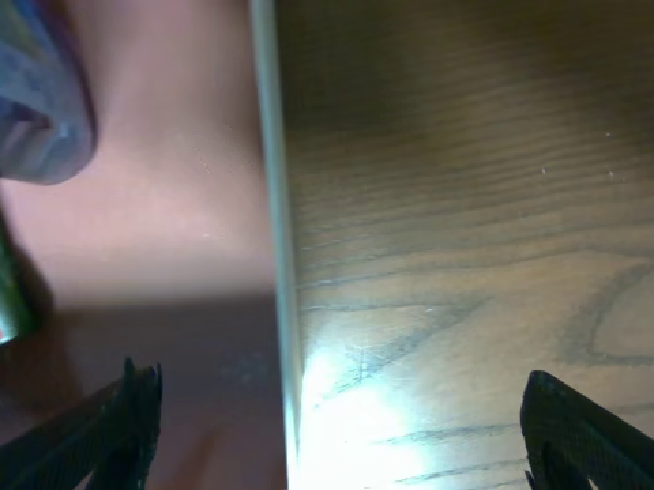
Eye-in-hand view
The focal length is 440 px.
depth to the blue bottle - 13.1 centimetres
the blue bottle lateral side - left
